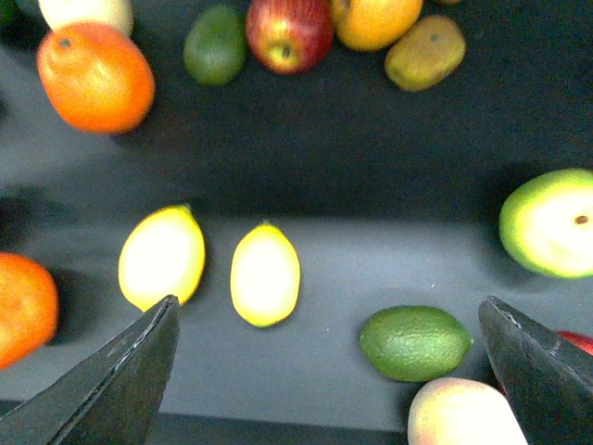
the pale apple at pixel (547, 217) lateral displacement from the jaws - 17.7 centimeters right
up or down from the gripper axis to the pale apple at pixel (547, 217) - down
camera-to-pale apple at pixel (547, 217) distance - 27.0 centimeters
